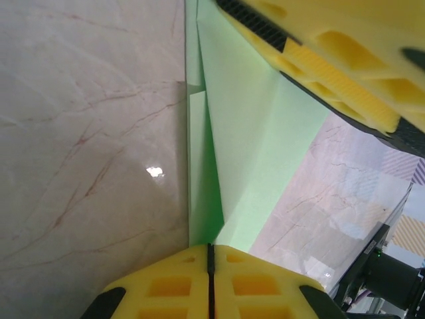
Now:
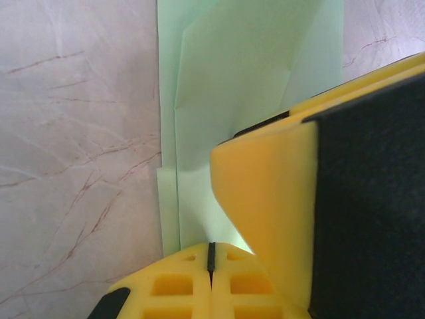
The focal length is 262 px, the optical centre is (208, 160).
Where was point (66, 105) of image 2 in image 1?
[62, 23]
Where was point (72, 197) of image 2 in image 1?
[64, 152]
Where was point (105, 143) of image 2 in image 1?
[110, 86]
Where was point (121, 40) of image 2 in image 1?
out of view
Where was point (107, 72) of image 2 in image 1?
out of view
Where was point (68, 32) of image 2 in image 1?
out of view
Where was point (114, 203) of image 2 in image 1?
[114, 162]
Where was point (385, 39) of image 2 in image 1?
hidden
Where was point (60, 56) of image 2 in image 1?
out of view
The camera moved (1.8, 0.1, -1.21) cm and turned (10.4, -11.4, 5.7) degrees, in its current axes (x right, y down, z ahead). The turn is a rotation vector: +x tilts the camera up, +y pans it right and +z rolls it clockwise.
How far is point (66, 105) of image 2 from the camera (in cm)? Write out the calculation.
Match in image 1: (62, 23)
Lens distortion: small
Without the rotation = (62, 23) rotated by (-10.4, 11.4, -5.7) degrees = (123, 98)
Disparity in x = 123 - 66 = 57 px
Pixels from centre = 123 - 208 = -85 px
Depth = (focal length * move right - pixels from centre * move ahead) / disparity = (262 * 1.8 - (-85) * (-1.21)) / 57 = (471.6 - 102.85) / 57 = 368.75 / 57 = 6.5 cm
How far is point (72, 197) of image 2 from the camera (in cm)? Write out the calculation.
Match in image 1: (64, 152)
Lens distortion: small
Without the rotation = (64, 152) rotated by (-10.4, 11.4, -5.7) degrees = (127, 210)
Disparity in x = 127 - 72 = 55 px
Pixels from centre = 127 - 208 = -81 px
Depth = (focal length * move right - pixels from centre * move ahead) / disparity = (262 * 1.8 - (-81) * (-1.21)) / 55 = (471.6 - 98.01) / 55 = 373.59 / 55 = 6.8 cm
